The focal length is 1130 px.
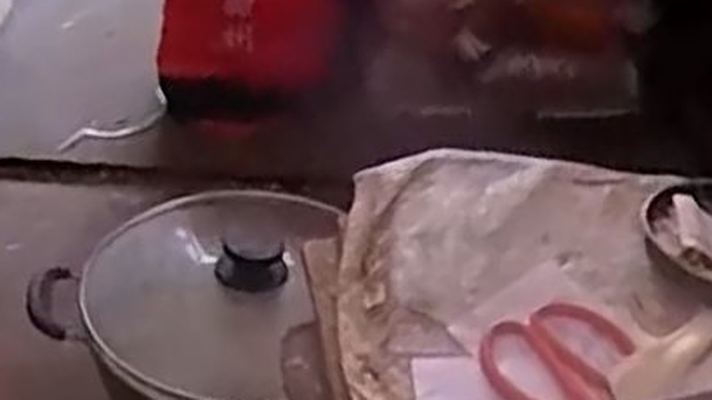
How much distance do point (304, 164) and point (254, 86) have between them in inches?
5.51

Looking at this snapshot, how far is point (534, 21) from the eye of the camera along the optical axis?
1.57 meters

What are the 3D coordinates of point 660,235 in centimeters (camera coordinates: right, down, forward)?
(21.7, 2.4, 81.9)

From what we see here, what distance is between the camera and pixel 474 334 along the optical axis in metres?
0.74

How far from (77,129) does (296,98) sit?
0.33 metres

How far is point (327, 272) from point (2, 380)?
0.56 m

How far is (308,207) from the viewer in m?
1.25

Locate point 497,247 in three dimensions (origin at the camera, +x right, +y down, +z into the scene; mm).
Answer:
(100, 33, 814)

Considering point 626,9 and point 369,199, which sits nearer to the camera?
point 369,199

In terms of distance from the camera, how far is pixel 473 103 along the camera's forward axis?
165.3cm

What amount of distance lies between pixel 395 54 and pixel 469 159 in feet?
2.44

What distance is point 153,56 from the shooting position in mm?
1722

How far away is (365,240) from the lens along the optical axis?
82.9cm

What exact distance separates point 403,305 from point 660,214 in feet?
0.69

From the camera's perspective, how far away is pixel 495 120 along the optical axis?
1.66m

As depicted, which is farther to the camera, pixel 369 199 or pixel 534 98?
pixel 534 98

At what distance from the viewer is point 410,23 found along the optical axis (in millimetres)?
1581

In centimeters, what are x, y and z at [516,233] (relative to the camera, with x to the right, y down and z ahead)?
(11.6, 2.4, 82.8)

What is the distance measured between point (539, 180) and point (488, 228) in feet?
0.26

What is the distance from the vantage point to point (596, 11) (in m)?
1.56
